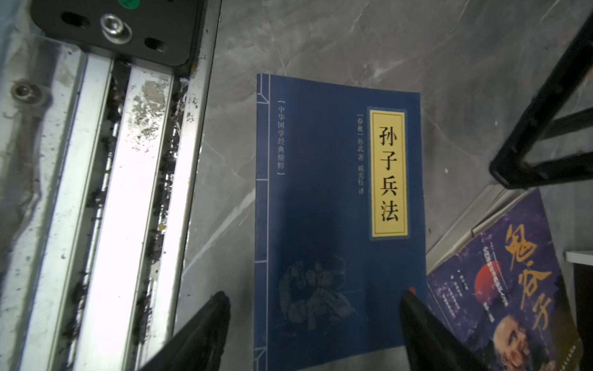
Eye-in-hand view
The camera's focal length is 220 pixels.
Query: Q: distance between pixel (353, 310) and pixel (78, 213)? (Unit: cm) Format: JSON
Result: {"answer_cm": 17.4}
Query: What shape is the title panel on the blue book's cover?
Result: It is a tall, narrow rectangle.
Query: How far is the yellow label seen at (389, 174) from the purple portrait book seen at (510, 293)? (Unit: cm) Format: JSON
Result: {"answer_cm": 17.3}
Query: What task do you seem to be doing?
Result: I seem to be reaching for a blue book lying on a grey surface, perhaps to pick it up.
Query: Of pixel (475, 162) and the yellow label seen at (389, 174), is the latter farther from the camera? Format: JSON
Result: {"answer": false}
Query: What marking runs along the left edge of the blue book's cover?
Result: thin, pale lines like stitched binding
